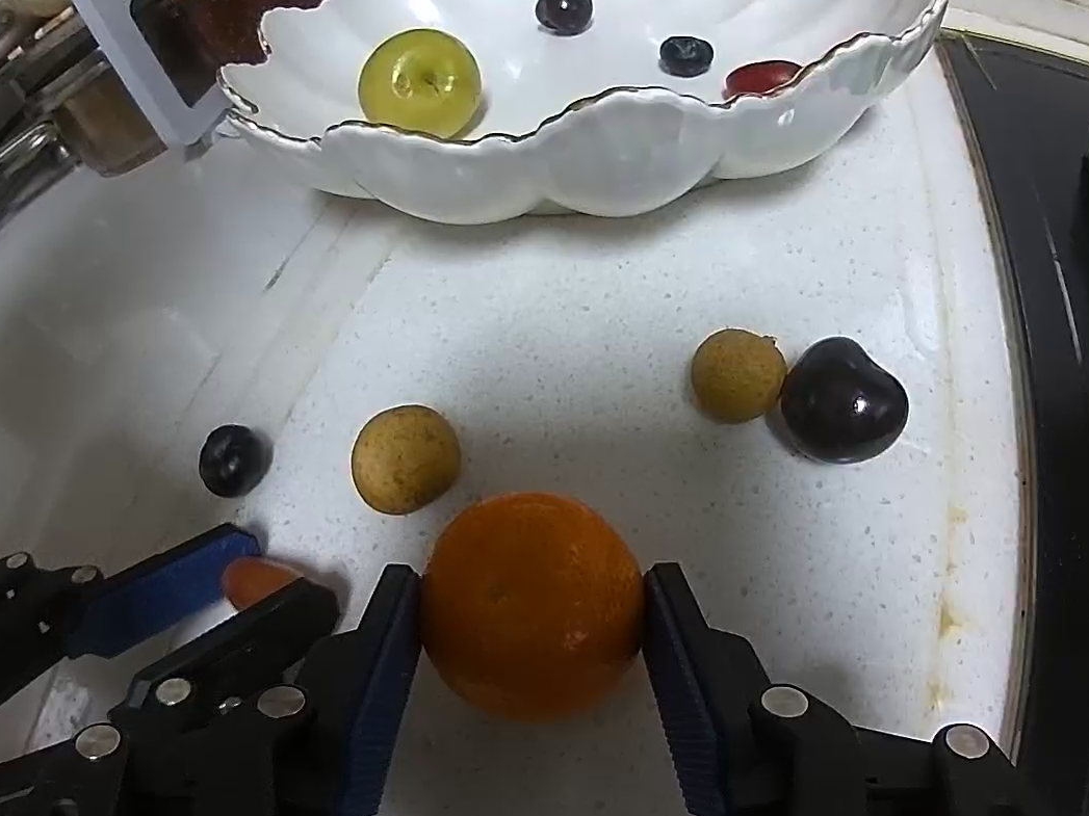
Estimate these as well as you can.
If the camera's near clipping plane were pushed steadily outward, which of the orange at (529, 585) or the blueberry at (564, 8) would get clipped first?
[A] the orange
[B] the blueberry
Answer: [A] the orange
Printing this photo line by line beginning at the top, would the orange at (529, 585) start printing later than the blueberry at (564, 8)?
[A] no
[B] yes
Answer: [B] yes
